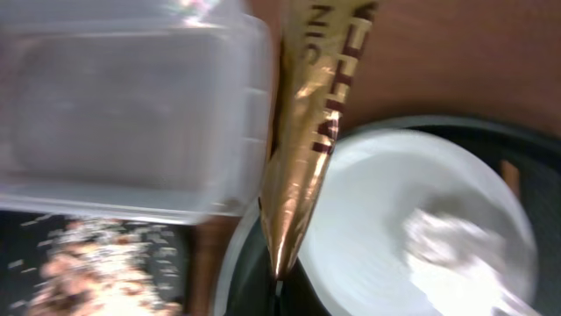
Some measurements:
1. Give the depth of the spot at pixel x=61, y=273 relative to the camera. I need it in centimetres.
The depth is 29.1 cm.
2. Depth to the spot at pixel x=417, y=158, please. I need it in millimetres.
Around 231 mm.
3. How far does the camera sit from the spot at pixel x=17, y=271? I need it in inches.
11.9 in or so.
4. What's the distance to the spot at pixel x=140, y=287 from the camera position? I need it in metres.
About 0.271 m.
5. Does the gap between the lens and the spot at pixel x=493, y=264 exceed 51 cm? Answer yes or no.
No
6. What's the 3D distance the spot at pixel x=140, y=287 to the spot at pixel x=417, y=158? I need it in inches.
Looks like 11.0 in.
